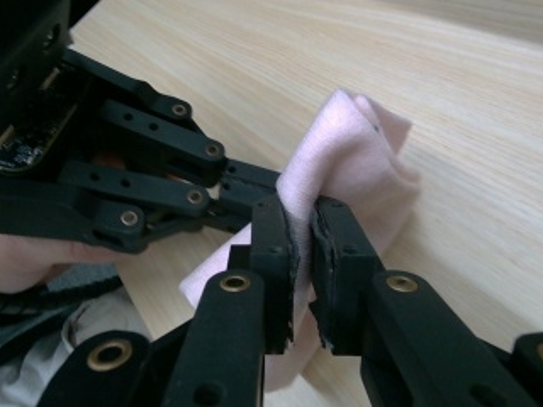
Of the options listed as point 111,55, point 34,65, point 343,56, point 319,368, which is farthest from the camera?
point 111,55

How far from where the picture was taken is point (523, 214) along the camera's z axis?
12.9 cm

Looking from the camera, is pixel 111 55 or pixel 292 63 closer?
pixel 292 63

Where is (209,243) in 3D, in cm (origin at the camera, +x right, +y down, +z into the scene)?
(-3.1, 2.0, 18.1)

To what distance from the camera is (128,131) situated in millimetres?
135

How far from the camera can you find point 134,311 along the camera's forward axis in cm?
22.7

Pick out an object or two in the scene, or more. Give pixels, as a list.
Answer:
- sock (340,160)

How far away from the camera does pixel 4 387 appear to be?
0.246 m

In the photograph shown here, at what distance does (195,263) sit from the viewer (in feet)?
0.587

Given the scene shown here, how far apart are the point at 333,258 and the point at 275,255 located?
1.2 centimetres

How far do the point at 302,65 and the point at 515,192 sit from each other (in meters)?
0.131

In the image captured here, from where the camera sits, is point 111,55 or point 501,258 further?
point 111,55

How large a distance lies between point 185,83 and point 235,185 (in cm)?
15.5

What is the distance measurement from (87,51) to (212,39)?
0.541 ft

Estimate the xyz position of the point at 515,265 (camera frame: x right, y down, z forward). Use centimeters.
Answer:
(8.1, 2.1, 12.3)

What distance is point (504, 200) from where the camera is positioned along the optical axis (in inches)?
5.26

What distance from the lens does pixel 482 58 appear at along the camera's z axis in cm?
16.5

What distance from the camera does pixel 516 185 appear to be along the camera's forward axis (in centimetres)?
13.4
